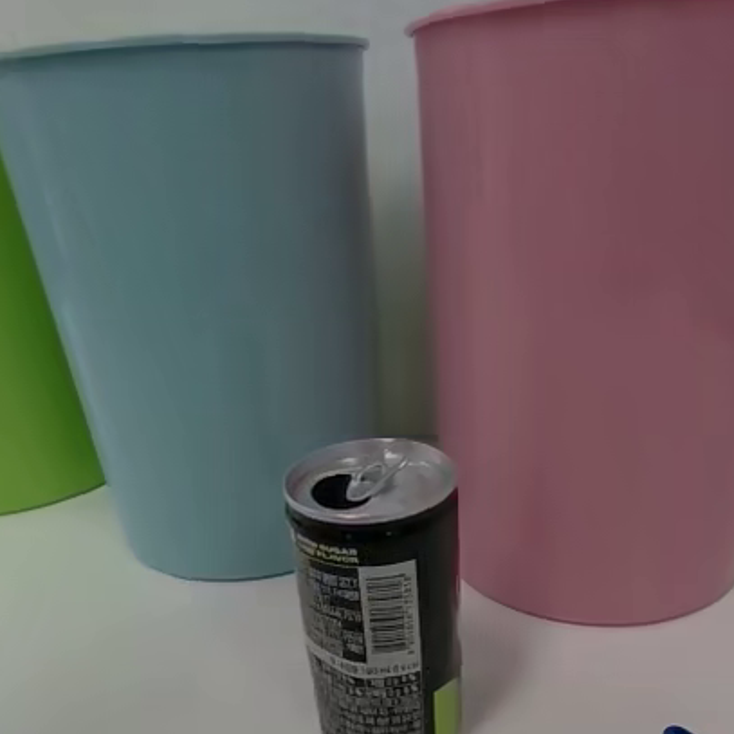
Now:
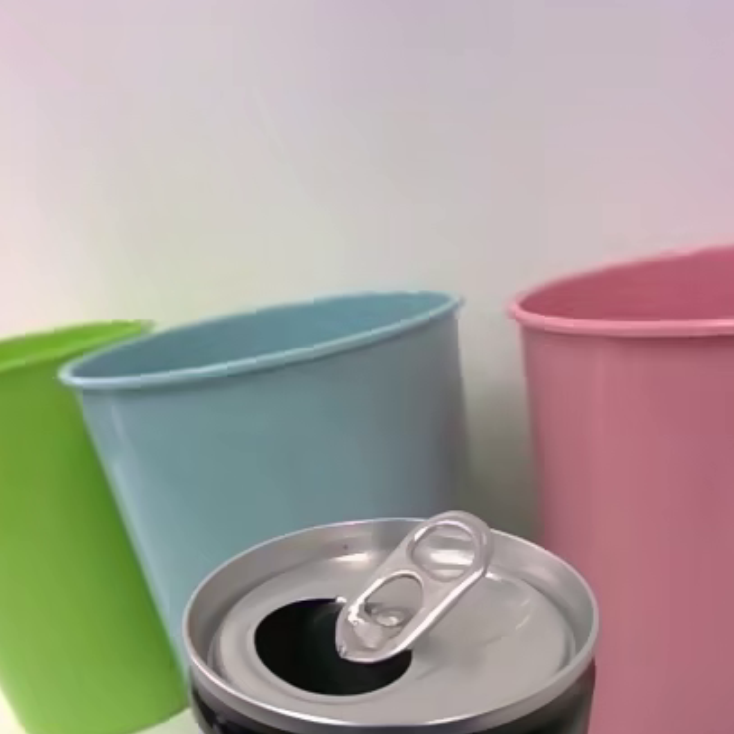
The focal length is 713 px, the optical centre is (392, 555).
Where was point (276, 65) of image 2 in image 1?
out of view
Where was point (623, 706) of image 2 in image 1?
[491, 408]
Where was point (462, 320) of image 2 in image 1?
[375, 108]
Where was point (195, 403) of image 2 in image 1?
[111, 79]
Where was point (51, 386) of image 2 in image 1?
out of view
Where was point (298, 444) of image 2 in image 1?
[209, 139]
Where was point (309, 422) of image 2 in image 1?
[220, 117]
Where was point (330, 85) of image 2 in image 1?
out of view
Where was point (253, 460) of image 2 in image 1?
[166, 151]
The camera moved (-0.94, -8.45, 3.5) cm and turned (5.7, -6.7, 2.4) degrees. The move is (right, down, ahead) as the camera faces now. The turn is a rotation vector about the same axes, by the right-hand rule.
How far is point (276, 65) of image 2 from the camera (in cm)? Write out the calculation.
Match in image 1: out of view, so can't triangulate
Depth by eye: about 35.9 cm
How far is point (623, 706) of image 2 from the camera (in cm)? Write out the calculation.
Match in image 1: (491, 408)
Lens distortion: small
Corrected for the turn = (491, 408) rotated by (-5.7, 6.7, -2.4) degrees = (571, 472)
Shift in y = 472 - 706 = -234 px
Pixels from centre = 472 - 555 = -83 px
Depth = (focal length * move down - pixels from centre * move ahead) / shift = (713 * (-8.45) - (-83) * 3.5) / (-234) = (-6024.85 - (-290.5)) / (-234) = -5734.35 / (-234) = 24.5 cm
